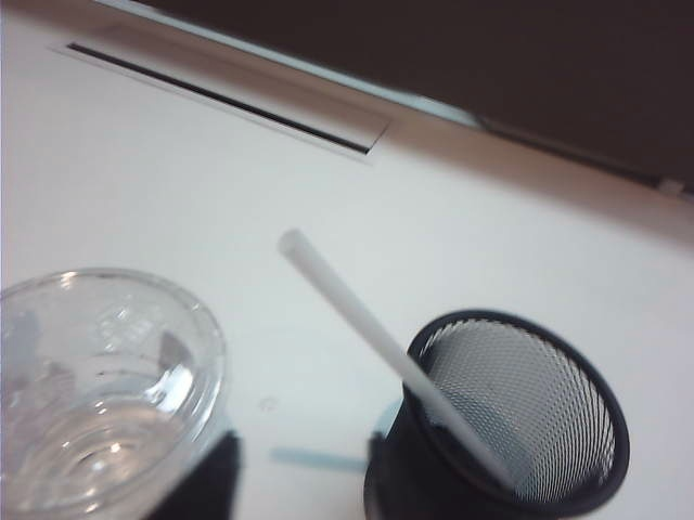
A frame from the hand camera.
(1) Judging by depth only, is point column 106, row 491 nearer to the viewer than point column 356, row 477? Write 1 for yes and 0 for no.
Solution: 1
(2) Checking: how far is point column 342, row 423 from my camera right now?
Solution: 0.280 m
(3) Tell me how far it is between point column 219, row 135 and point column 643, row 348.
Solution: 0.410 m
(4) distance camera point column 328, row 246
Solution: 0.389 m
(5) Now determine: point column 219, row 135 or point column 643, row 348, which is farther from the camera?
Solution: Point column 219, row 135
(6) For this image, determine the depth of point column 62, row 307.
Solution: 0.171 m
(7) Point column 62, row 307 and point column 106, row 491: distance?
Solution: 0.068 m
